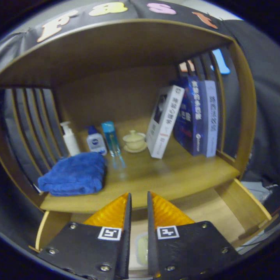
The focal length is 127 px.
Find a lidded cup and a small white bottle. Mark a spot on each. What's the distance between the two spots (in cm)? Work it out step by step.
Lidded cup: pixel (135, 140), depth ≈ 42.7 cm
Small white bottle: pixel (96, 142), depth ≈ 45.2 cm
Difference across the image ≈ 14.3 cm
Depth difference = 45.2 − 42.7 = 2.5 cm
Total distance = √(difference across the image² + depth difference²) = √(14.3² + 2.5²) = 14.5 cm
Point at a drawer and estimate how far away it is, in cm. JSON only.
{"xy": [218, 210], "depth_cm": 26.3}
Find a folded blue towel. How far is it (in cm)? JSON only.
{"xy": [74, 174], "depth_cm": 27.2}
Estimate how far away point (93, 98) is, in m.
0.453
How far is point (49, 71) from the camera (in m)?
0.227
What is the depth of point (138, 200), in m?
0.247
